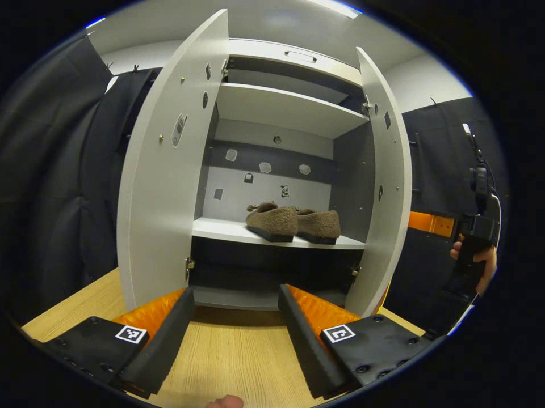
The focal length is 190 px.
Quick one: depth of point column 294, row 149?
70.2 centimetres
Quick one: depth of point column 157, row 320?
7.1 centimetres
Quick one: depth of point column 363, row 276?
43.4 centimetres
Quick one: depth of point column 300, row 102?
46.4 centimetres
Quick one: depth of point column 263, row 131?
66.2 centimetres
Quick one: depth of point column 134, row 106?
61.7 centimetres
